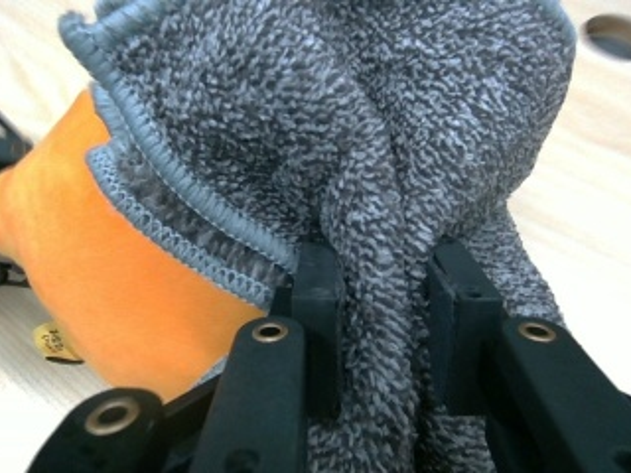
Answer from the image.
the bunched grey knitted cloth at (357, 129) distance to camera - 87 mm
front-most of the point at (206, 148), the point at (553, 330) - the point at (553, 330)
the point at (160, 261) or the point at (562, 261) in front - the point at (160, 261)
camera-to-point at (330, 205) distance - 87 mm
depth at the point at (298, 359) - 63 mm
the point at (30, 381) depth from viewpoint - 189 mm
dist the bunched grey knitted cloth at (357, 129) to the point at (160, 261) - 53 mm
